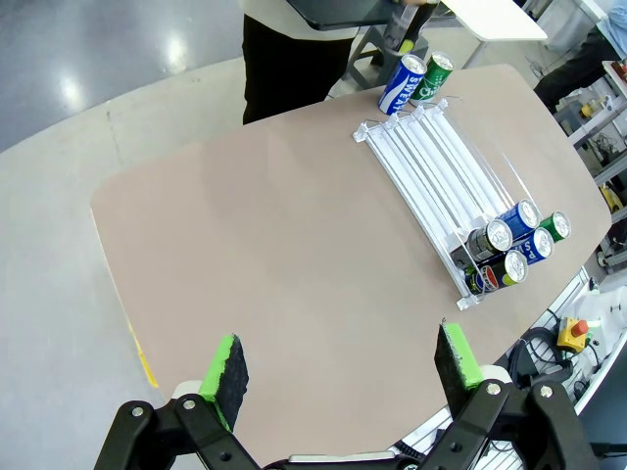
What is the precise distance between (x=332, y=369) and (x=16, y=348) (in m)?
1.415

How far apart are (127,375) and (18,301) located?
0.610 metres

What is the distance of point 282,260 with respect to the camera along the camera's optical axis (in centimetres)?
54.6

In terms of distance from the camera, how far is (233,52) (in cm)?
178.0

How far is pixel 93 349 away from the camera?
1.158 meters

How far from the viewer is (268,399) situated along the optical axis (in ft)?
1.556

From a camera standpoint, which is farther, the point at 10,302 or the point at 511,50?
the point at 511,50

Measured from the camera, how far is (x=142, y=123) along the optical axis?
59.54 inches

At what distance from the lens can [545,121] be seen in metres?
0.844

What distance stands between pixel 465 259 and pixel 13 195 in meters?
1.843

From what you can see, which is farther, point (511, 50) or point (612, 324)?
point (511, 50)

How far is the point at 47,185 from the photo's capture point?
1308 mm

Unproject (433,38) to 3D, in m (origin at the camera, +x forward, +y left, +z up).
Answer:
(2.243, -0.894, 1.494)

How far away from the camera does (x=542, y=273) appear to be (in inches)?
25.82

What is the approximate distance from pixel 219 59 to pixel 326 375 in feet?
5.925

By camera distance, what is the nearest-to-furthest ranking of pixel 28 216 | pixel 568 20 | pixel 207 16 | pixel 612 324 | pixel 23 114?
pixel 612 324 < pixel 28 216 < pixel 23 114 < pixel 207 16 < pixel 568 20

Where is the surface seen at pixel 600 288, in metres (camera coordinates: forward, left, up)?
(1.803, -1.919, -0.328)

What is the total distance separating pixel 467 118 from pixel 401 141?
0.226 metres

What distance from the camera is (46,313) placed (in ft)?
3.759

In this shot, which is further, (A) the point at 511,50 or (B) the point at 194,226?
(A) the point at 511,50

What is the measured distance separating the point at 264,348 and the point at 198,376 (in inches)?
4.16

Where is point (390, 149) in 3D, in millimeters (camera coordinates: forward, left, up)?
(651, -147, 172)

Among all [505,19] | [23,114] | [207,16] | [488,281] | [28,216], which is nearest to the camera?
[488,281]
